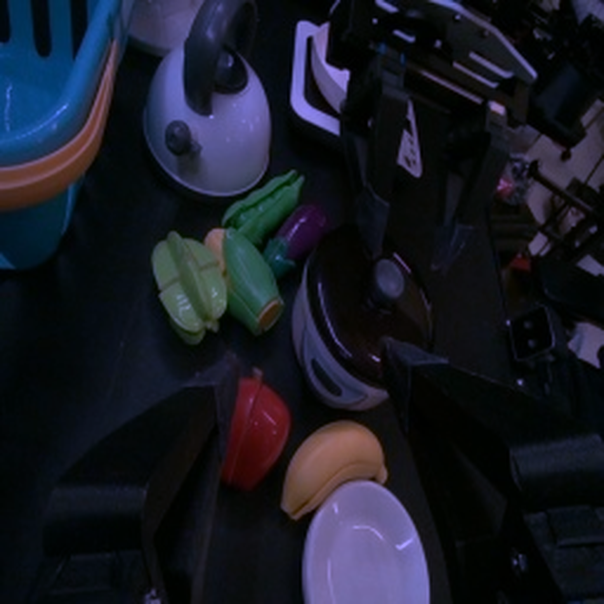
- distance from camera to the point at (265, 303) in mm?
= 293
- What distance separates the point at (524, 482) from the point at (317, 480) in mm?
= 197
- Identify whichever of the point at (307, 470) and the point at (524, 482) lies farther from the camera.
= point at (307, 470)
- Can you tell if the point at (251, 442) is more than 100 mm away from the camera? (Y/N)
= Y.
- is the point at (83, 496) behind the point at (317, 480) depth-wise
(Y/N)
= N.
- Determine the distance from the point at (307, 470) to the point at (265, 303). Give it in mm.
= 100
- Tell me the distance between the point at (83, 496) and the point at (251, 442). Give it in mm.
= 170
